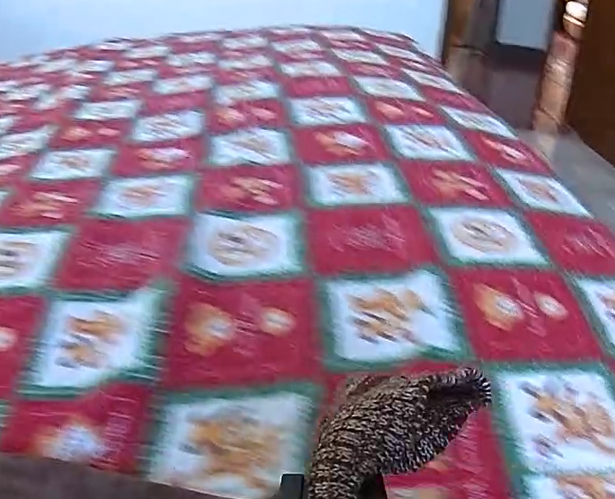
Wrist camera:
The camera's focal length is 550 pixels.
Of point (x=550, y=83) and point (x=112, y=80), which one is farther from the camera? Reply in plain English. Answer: Point (x=550, y=83) is the farther one.
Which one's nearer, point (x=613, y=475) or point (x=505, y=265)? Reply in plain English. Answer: The nearer one is point (x=613, y=475).
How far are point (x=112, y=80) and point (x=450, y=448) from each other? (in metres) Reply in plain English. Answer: My estimate is 0.805 m.
